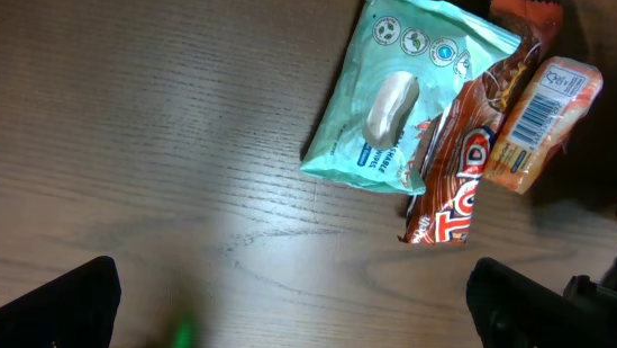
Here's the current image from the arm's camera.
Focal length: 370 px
Input: Of the left or right border of the picture, which does the teal packet at pixel x=423, y=46 sit nearer to?
Output: right
Input: Suppose a robot labels objects in order along a horizontal pass, and the teal packet at pixel x=423, y=46 gets an earlier label than the orange packet at pixel x=563, y=89. Did it start at the left or right?
Output: left
